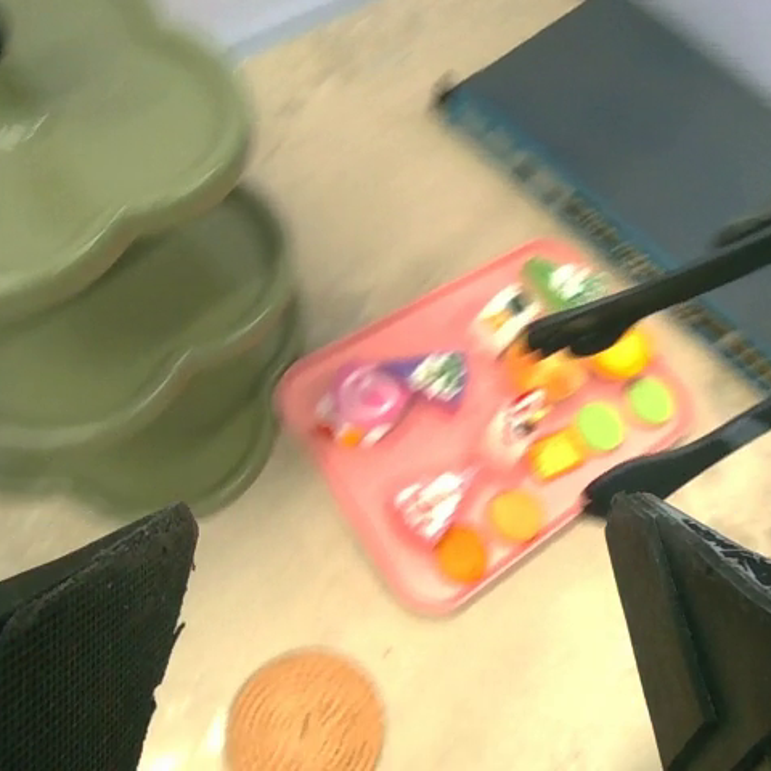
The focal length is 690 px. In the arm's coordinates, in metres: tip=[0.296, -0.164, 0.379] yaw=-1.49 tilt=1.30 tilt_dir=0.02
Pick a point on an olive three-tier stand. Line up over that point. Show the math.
Olive three-tier stand: at (31, 241)
Going straight down, the gripper lands at: (329, 663)
Error right in the image ≈ -0.144 m
Error up in the image ≈ 0.137 m
Image right, in the arm's axes = (cos(yaw), sin(yaw)) = (cos(-1.49), sin(-1.49)) = (0.081, -0.997)
Image up, in the arm's axes = (-sin(yaw), cos(yaw)) = (0.997, 0.081)
Move = error right × image right + error up × image up = -0.144 × (0.081, -0.997) + 0.137 × (0.997, 0.081) = (0.125, 0.155) m
Goal = tip + move = (0.296, -0.164) + (0.125, 0.155) = (0.421, -0.009) m
Length of the move = √(0.125² + 0.155²) = 0.199 m
Lined up before moving (within 0.02 m)? 0.199 ≥ 0.02, so no
